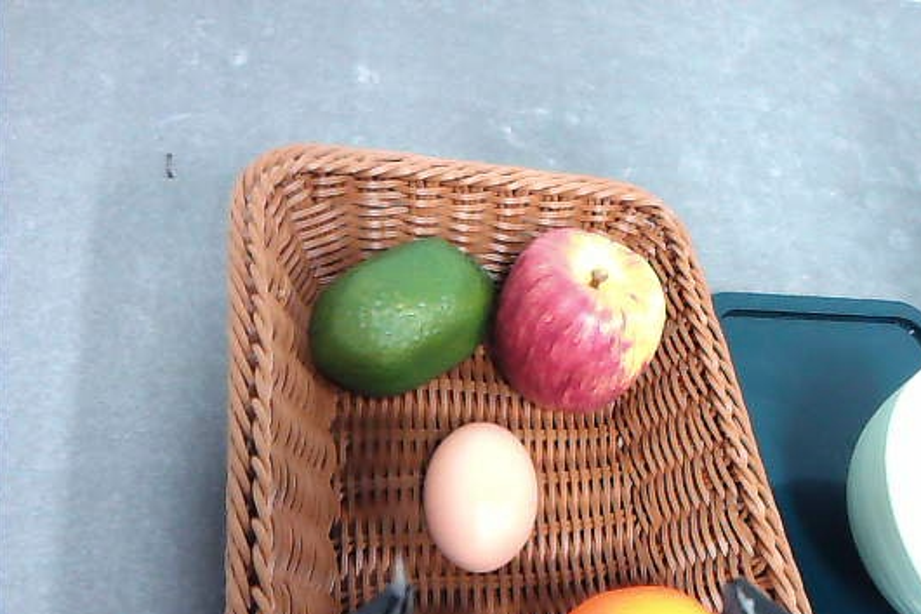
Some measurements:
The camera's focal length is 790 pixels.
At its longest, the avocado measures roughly 3.0 in.
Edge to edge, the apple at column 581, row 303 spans 2.7 in.
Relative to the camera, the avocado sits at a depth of 11.9 in.
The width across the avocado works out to 2.0 in.
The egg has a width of 1.7 in.
